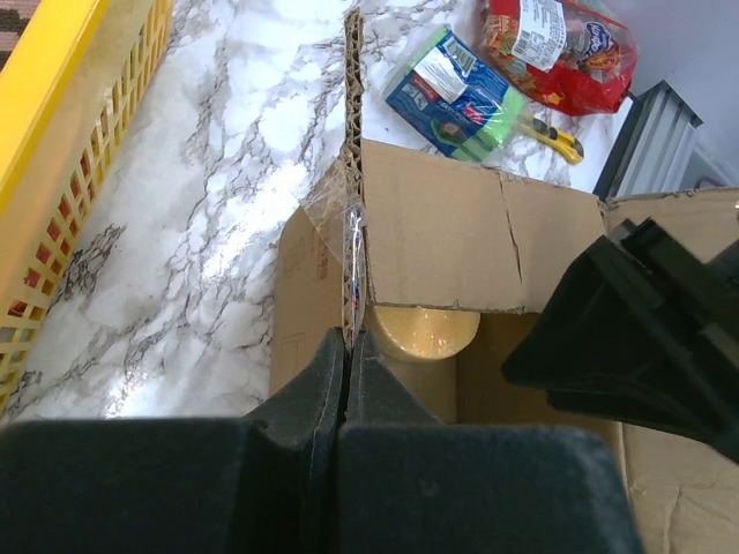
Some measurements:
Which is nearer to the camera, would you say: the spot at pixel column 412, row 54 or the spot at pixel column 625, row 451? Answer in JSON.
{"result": "spot at pixel column 625, row 451"}

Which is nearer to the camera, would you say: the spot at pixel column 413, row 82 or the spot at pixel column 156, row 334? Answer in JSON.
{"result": "spot at pixel column 156, row 334"}

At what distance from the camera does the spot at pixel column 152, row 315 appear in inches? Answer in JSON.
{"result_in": 14.0}

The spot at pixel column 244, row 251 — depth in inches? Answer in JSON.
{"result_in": 15.4}

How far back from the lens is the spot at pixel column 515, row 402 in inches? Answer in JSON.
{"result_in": 14.4}

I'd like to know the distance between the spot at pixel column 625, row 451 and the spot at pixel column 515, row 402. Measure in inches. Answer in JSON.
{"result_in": 3.8}

